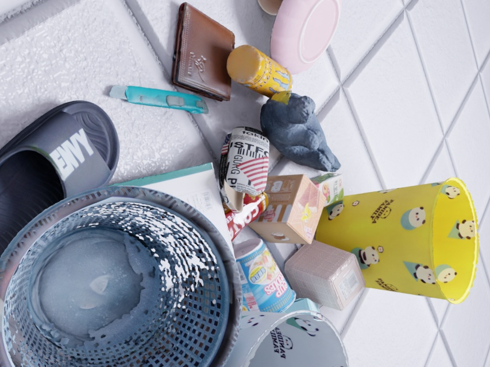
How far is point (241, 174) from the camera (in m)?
0.768
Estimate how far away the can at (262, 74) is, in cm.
85.0
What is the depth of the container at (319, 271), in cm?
95.9
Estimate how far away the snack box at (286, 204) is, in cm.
89.7
